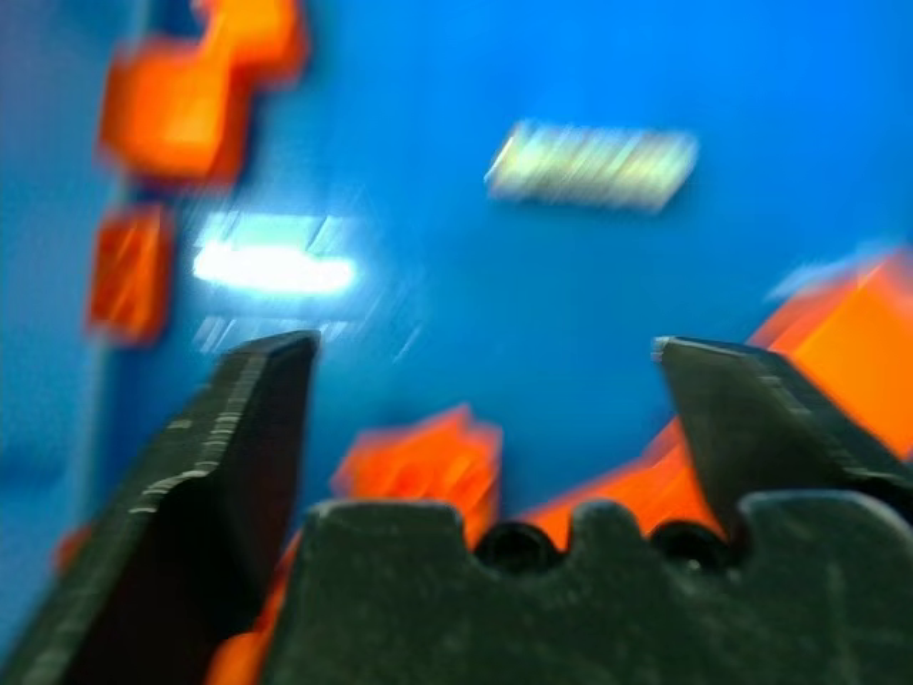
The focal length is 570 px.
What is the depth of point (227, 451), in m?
0.063
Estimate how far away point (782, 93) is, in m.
0.155
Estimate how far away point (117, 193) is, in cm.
13.9
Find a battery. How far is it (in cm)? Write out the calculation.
Pixel: (607, 167)
Endpoints: (493, 159), (690, 172)
Size in pixels = √((690 − 493)² + (172 − 159)²) = 197 px
Real size ≈ 5.3 cm
Distance = focal length × real size / size in pixels = 570 × 5.3 / 197 = 15.3 cm
